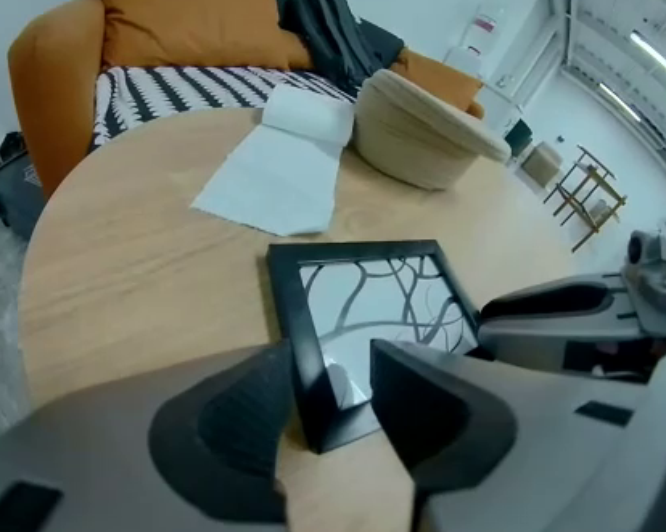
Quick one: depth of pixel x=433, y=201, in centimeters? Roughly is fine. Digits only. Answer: 28
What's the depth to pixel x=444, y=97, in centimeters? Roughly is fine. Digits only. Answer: 99
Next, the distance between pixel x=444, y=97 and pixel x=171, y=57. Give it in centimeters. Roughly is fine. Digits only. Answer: 121
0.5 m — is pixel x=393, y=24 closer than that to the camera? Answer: no
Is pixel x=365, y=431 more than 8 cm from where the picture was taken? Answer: yes
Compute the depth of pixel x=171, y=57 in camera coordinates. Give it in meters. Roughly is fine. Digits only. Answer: 0.37
